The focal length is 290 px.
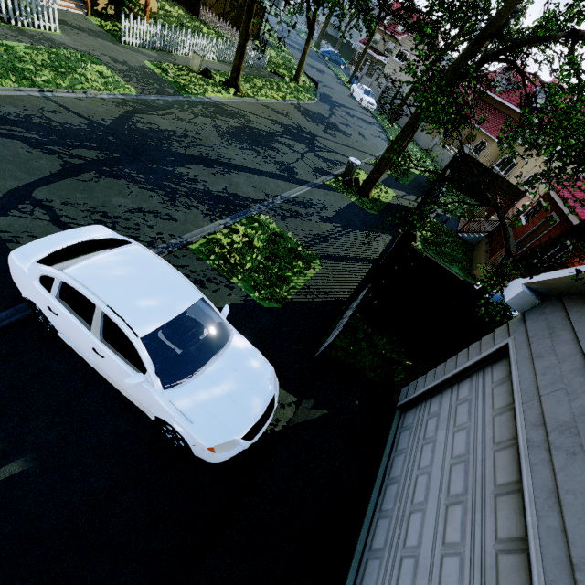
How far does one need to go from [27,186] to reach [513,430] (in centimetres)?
959

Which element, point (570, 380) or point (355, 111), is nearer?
point (570, 380)

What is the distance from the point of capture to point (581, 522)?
2.04m

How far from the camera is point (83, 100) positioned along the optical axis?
375 inches

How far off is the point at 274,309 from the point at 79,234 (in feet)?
13.1

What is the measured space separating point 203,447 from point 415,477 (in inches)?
116

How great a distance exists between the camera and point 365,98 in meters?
30.2

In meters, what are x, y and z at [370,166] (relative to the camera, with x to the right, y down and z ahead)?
(4.81, -7.73, 17.98)

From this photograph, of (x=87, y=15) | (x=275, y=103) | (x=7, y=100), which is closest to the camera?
(x=7, y=100)

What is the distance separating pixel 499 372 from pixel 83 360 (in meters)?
6.19

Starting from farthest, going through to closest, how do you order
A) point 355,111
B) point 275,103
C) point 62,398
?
point 355,111 → point 275,103 → point 62,398

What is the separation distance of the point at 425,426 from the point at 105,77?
15188 millimetres

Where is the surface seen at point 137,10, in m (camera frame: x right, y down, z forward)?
(-8.63, -15.71, 16.30)

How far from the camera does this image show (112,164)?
26.3 ft

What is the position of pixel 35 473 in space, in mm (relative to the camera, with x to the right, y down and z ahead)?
(-3130, 2196, 3559)

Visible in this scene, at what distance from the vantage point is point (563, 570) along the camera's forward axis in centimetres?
195

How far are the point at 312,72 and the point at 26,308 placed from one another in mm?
36452

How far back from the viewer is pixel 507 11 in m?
9.23

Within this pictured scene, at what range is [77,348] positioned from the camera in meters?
4.38

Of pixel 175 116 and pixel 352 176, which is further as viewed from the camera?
pixel 352 176

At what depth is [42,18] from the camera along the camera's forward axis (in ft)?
37.8

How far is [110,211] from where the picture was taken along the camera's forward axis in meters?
6.89

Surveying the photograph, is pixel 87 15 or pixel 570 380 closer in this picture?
pixel 570 380
